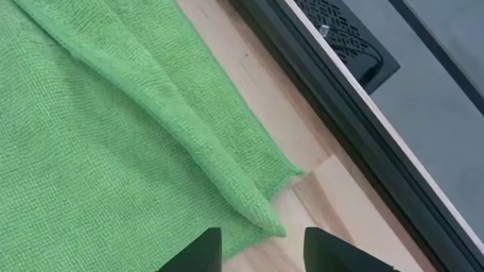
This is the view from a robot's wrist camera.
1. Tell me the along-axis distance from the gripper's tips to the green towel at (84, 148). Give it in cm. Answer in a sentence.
Projected onto the approach axis, the distance from the fingertips to the green towel at (84, 148) comes to 8.1 cm.
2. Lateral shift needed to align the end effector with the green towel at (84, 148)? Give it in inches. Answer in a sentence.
The left/right displacement of the green towel at (84, 148) relative to the tool tip is 3.5 in to the left.
